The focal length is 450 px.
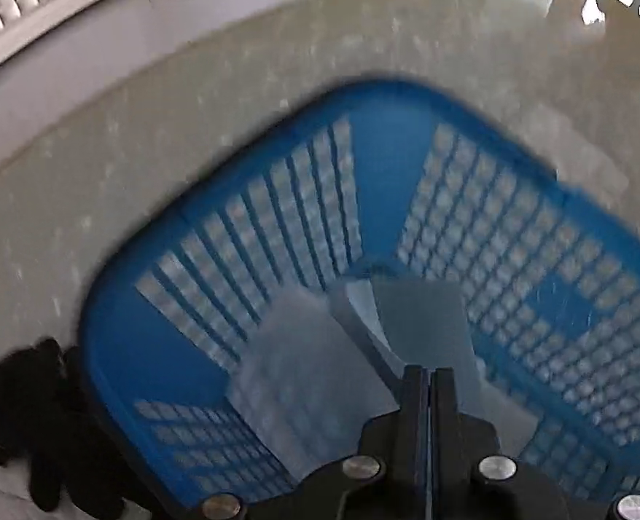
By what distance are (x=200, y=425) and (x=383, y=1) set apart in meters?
0.434

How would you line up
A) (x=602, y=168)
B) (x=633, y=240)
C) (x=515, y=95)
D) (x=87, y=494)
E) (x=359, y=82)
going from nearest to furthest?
(x=633, y=240), (x=359, y=82), (x=87, y=494), (x=602, y=168), (x=515, y=95)

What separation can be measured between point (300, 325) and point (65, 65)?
1290mm

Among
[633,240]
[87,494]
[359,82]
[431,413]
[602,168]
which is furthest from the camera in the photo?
[602,168]

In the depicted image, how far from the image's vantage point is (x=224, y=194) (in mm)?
165

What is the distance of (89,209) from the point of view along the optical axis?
32.0 centimetres

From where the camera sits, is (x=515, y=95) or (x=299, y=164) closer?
(x=299, y=164)

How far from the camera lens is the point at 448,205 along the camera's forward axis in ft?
0.679

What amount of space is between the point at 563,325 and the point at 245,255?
0.501ft

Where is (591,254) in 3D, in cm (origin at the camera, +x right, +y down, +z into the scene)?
(10.6, -0.2, 15.3)

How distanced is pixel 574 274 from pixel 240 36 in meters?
0.374

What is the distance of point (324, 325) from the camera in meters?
0.204

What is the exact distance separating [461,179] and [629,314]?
0.096 metres

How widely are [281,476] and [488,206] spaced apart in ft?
0.515

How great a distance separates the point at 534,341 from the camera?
0.702 feet

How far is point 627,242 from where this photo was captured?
0.141 metres

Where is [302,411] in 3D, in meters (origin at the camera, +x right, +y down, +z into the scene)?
(-0.010, 0.068, 0.196)

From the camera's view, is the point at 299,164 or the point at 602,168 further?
the point at 602,168

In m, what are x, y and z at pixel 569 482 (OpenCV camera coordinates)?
(0.141, 0.135, 0.211)

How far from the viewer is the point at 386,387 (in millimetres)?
185

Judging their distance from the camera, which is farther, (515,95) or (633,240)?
(515,95)

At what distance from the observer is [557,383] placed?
0.718 ft

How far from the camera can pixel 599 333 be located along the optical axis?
17.2cm
